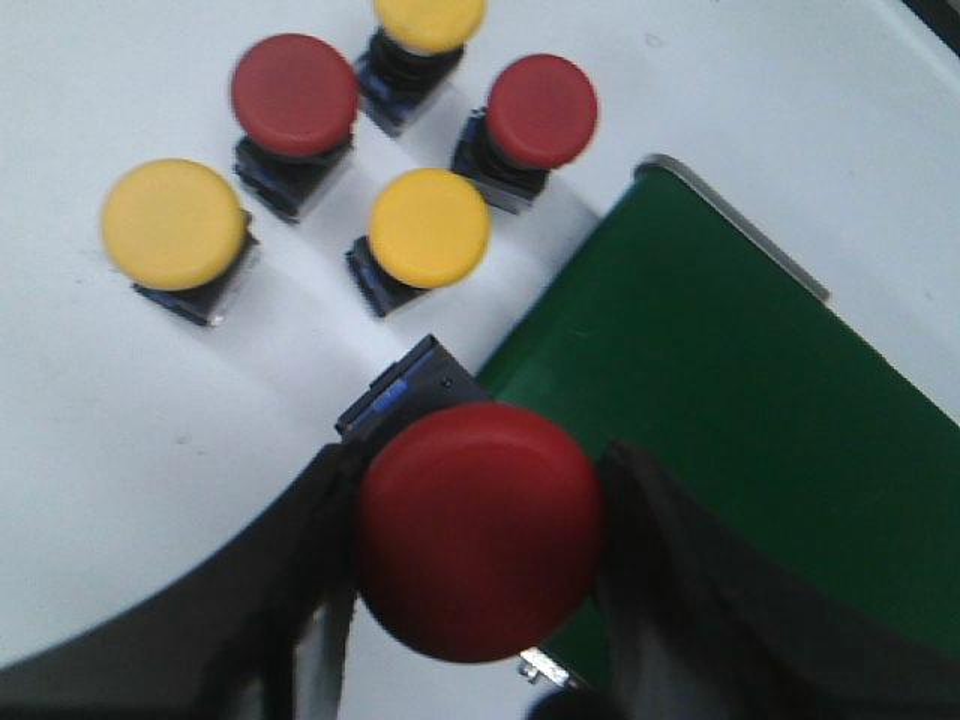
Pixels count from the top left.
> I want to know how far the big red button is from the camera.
10.8 centimeters
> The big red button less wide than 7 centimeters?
yes
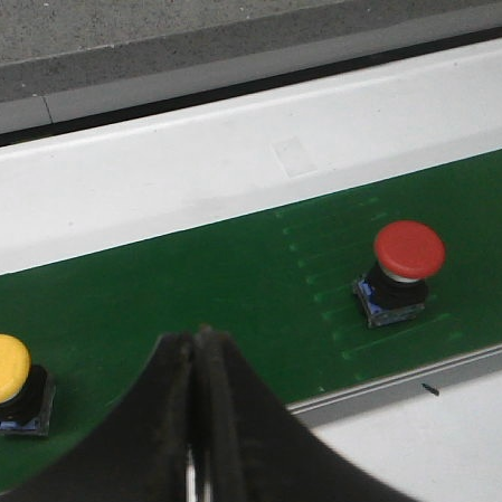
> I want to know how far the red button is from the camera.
31.7 centimeters
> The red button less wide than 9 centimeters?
yes
